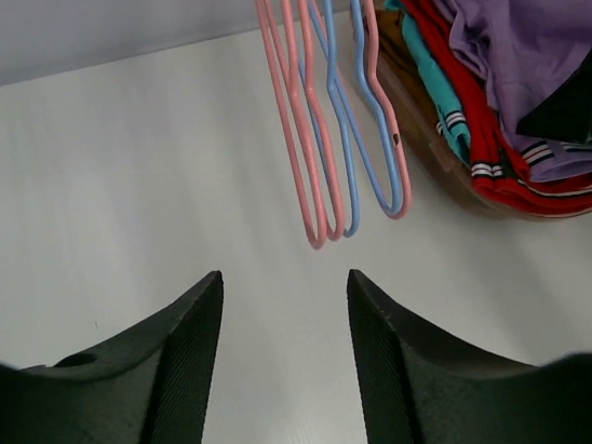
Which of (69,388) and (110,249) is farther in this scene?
(110,249)

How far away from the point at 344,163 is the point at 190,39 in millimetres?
311

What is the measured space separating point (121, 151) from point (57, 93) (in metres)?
0.140

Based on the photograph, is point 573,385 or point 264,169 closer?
point 573,385

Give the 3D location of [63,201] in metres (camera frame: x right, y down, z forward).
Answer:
(-0.290, -0.025, 0.517)

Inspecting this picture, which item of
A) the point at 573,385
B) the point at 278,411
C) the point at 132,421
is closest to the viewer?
the point at 573,385

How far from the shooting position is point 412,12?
52.9 centimetres

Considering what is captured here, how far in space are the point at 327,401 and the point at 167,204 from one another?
0.299 m

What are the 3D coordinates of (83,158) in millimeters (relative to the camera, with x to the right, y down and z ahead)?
(-278, -83, 545)

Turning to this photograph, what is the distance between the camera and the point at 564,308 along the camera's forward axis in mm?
512

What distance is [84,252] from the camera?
1.614 ft

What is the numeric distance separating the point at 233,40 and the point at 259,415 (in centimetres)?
53.4

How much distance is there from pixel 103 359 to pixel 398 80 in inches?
20.31

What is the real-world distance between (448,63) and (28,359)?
56.1 cm

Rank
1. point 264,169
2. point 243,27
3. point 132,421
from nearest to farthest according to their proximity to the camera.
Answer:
point 132,421, point 264,169, point 243,27

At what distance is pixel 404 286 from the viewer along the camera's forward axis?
50.8 cm

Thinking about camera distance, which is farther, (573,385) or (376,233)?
(376,233)

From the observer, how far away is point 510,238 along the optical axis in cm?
54.7

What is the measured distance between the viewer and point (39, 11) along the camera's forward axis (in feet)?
1.724

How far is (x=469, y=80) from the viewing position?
18.21 inches

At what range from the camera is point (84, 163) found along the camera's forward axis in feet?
1.777

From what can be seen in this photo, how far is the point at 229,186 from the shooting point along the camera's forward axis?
0.544 meters

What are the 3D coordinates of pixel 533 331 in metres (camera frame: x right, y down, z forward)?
(0.280, 0.129, 0.497)
